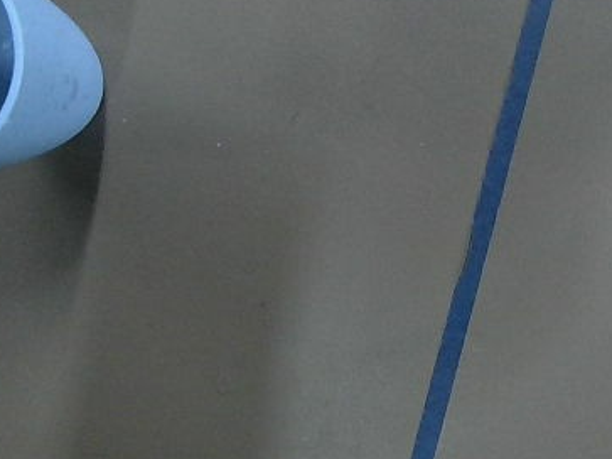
Input: I'm checking: point (245,213) further than 20 inches from the camera?
Output: No.
Input: Measure how far point (71,404) and point (304,454) are from each other. Use inches. Roughly is fine.
Output: The distance is about 4 inches.
Input: How distant is point (137,178) from point (184,154)? Use inches. Roughly is fine.
Output: Looks like 1 inch.
Input: how far point (159,434) from point (245,213)
Use inches. Roughly is fine.
Output: The distance is about 4 inches.
Input: camera to point (304,454) distance pls
Use inches. Roughly is fine.
Output: The depth is 14 inches.
